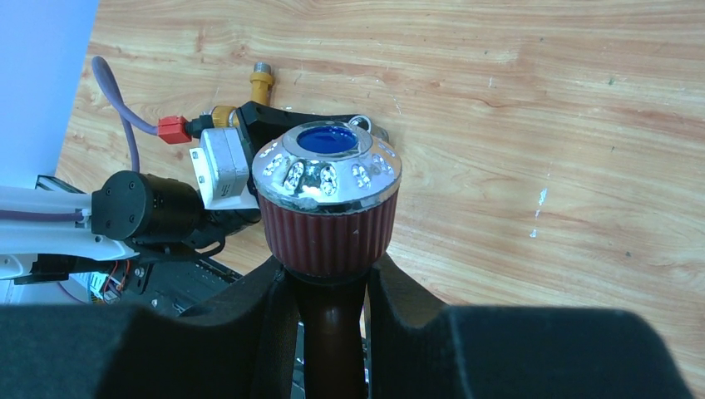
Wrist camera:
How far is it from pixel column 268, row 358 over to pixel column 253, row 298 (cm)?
1.4 centimetres
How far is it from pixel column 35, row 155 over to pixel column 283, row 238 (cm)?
84.5 centimetres
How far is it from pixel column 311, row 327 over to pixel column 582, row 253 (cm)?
26.0 centimetres
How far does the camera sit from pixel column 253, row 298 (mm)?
82 millimetres
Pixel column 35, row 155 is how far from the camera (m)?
0.688 metres
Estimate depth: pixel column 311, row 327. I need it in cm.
11.0 centimetres
